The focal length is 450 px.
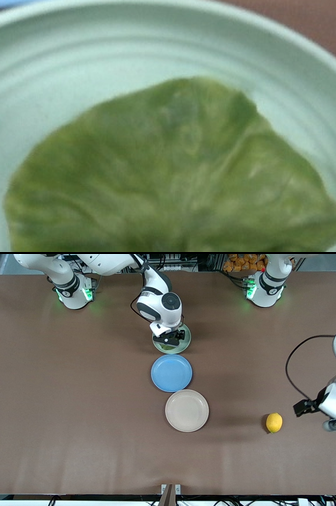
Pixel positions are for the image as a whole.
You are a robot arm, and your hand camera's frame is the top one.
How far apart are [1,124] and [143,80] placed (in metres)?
0.047

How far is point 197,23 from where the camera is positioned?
129 millimetres

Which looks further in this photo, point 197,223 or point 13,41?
point 197,223

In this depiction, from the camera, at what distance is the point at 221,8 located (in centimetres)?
12.1

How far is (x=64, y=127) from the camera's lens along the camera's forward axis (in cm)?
14.7

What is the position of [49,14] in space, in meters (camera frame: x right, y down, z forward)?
(-0.032, -0.030, 0.120)

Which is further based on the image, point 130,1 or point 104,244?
point 104,244

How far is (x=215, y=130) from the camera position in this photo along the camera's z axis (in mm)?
145

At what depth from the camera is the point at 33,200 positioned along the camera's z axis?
0.150 meters

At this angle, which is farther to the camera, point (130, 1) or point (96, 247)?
point (96, 247)

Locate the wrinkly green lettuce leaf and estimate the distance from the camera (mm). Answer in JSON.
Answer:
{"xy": [168, 220], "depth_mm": 149}

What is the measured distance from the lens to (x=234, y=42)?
0.436 feet

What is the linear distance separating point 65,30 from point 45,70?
0.016 metres

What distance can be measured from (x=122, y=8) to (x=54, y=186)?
63mm

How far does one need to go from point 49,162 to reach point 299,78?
8.4 cm

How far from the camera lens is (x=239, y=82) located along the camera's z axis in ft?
0.466

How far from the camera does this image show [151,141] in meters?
0.146

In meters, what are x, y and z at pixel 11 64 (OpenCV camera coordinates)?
(-0.047, -0.019, 0.136)
